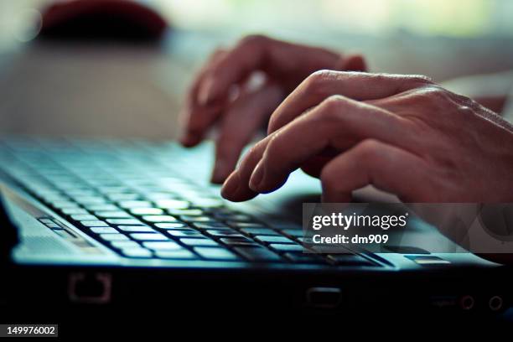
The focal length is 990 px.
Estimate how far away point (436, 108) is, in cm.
40.8
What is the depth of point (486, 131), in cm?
41.4
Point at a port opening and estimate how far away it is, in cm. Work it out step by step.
Location: (90, 287)
Edge pixels: (68, 287), (111, 288)
Span in the image = √((111 − 68)² + (288 − 287)²) = 43 px
Actual span ≈ 1.5 cm
Depth = focal length × actual span ÷ span in the image = 990 × 1.5 ÷ 43 = 34.5 cm
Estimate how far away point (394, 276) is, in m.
0.37
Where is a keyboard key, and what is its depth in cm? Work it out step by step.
Location: (257, 254)
Edge pixels: (234, 249), (281, 258)
Span in the image = √((281 − 234)² + (258 − 249)²) = 48 px
Actual span ≈ 1.8 cm
Depth = focal length × actual span ÷ span in the image = 990 × 1.8 ÷ 48 = 37.1 cm
